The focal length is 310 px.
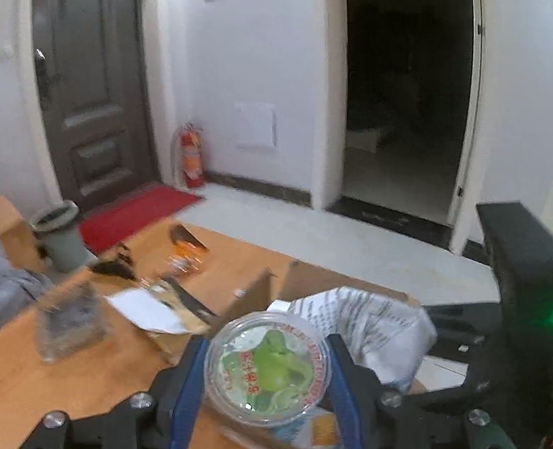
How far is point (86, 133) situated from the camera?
5.744 feet

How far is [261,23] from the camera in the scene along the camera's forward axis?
5.086ft

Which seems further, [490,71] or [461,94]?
[461,94]

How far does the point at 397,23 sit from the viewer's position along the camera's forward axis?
2.563m

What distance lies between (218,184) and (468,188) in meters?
1.731

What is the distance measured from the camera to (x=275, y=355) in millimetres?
103

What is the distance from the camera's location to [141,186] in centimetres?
230.1

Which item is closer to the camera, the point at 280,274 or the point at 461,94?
the point at 280,274

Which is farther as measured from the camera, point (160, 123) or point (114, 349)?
point (160, 123)

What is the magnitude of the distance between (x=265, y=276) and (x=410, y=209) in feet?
6.110

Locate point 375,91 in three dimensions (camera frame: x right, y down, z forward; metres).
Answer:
(1.115, -1.536, 3.124)

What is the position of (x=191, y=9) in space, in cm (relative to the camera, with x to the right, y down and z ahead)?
(-57.0, -154.7, 171.5)

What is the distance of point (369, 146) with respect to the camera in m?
3.156

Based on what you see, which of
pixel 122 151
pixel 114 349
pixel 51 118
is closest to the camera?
pixel 114 349

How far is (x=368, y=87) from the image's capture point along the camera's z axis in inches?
122.78

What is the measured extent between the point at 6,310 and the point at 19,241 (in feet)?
0.806

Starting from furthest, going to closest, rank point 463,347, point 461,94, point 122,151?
point 461,94
point 122,151
point 463,347

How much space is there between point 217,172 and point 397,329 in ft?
7.325

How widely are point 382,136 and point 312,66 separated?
192.2 cm

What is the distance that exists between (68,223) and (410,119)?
10.985 ft

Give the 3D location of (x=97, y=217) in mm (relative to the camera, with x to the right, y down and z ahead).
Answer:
(-1267, -85, 1922)

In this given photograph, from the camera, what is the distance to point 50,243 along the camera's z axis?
124.7 centimetres

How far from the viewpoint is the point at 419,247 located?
1552mm
